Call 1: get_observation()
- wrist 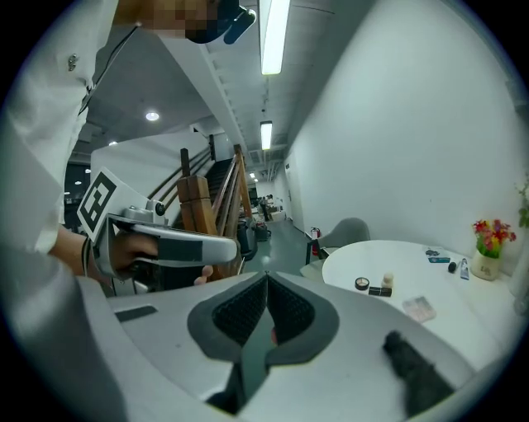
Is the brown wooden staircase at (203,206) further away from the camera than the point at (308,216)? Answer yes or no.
no
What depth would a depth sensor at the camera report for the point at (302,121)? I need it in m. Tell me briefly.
Maybe 1.73 m.
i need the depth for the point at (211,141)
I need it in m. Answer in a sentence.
I'd estimate 4.22 m.
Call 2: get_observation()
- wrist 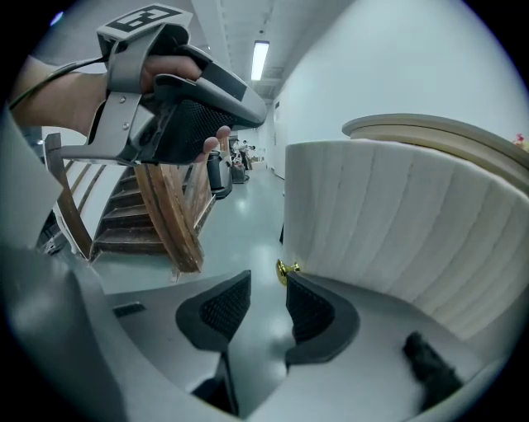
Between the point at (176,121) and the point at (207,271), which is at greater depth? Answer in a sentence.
That's the point at (207,271).
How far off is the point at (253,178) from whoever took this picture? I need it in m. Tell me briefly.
About 3.14 m from the camera.
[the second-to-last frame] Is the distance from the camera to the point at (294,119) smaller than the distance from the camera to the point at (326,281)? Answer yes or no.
no
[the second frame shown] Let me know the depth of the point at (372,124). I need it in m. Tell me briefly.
Depth: 0.13 m.
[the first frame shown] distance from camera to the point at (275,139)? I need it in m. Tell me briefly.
Estimated at 3.09 m.
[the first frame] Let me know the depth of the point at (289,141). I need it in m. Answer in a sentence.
It's about 2.76 m away.
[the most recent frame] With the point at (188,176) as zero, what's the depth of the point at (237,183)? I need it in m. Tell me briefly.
Roughly 1.54 m farther from the camera.
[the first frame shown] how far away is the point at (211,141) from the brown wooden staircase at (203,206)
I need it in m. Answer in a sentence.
That's roughly 4.73 m.
